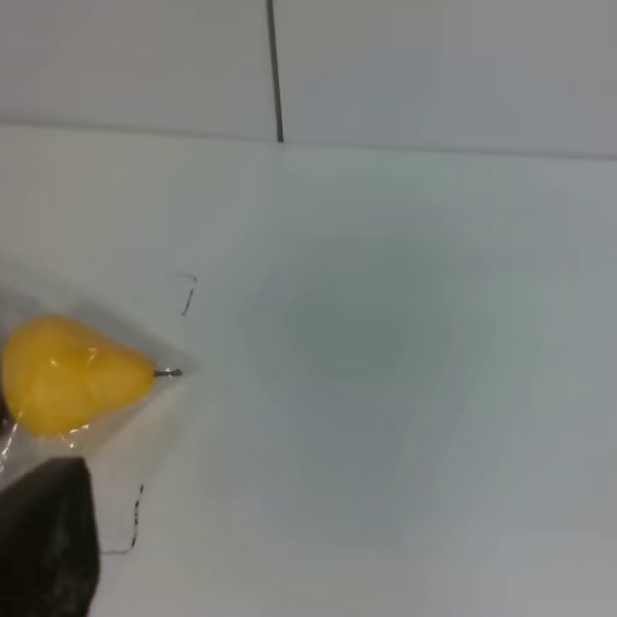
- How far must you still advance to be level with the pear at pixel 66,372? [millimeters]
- 322 mm.
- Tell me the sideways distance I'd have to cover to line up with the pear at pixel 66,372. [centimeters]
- Left 18.0 cm.
